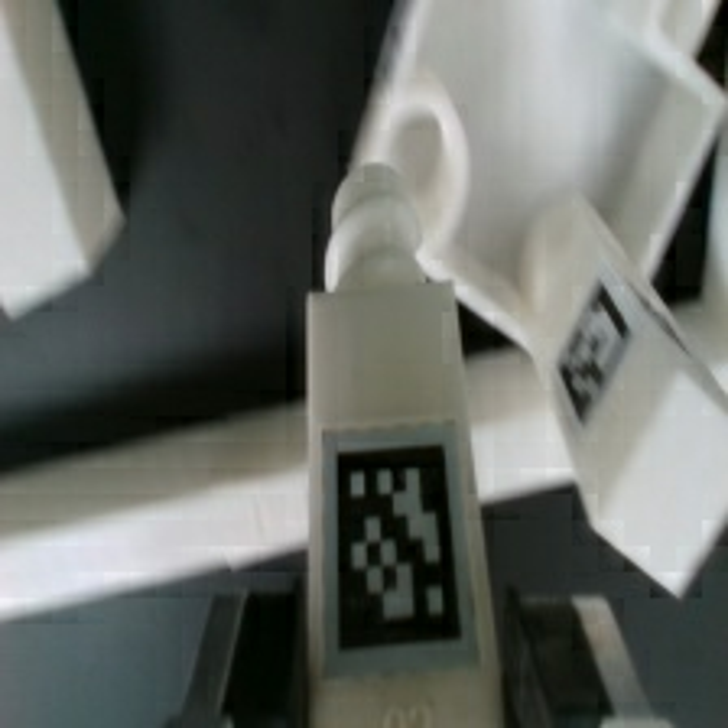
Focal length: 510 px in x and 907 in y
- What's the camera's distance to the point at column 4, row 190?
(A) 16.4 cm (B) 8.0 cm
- A
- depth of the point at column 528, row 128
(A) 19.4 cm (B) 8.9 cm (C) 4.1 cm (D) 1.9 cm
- A
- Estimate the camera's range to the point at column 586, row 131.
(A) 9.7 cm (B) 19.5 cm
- B
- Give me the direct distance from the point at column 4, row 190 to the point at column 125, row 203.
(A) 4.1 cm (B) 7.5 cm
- A
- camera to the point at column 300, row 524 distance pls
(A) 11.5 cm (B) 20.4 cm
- B
